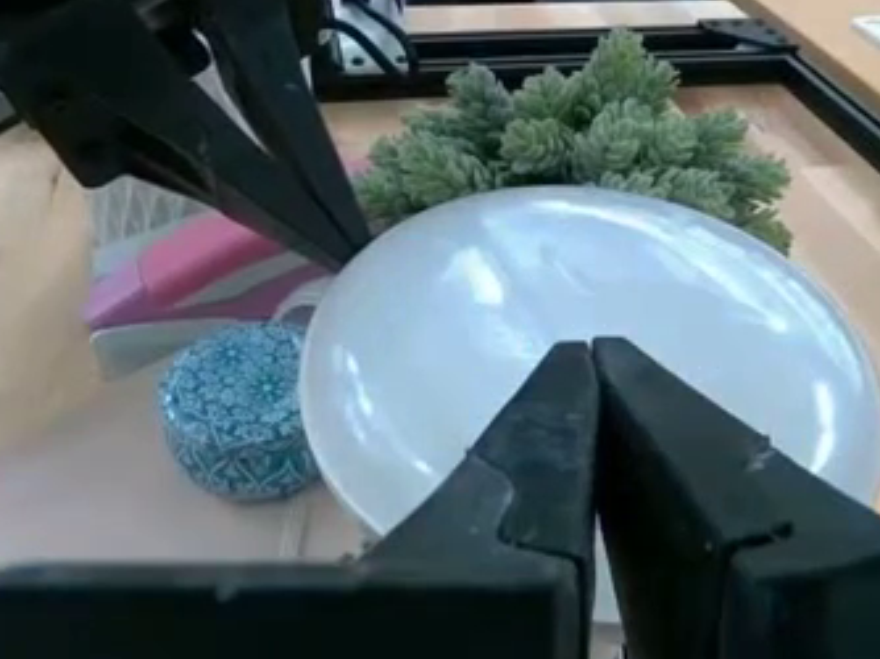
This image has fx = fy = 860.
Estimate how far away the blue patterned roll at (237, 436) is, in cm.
30.2
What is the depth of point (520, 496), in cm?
6.7
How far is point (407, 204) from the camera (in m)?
0.301
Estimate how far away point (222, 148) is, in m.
0.185
